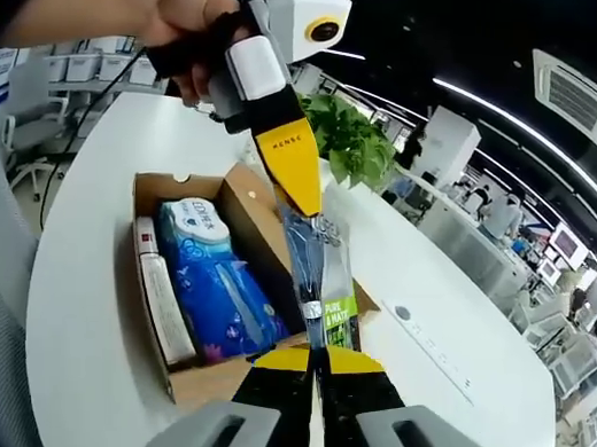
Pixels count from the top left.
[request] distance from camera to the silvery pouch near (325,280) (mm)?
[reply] Roughly 128 mm.
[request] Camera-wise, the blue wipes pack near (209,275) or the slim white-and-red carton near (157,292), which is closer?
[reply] That's the slim white-and-red carton.
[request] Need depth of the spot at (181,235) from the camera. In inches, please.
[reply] Close to 11.0 in.
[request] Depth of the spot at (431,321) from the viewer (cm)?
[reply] Somewhere near 43.9 cm.
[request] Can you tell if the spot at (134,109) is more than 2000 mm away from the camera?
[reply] no
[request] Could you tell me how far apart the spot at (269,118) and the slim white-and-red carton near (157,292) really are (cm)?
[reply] Estimated: 18.6 cm.
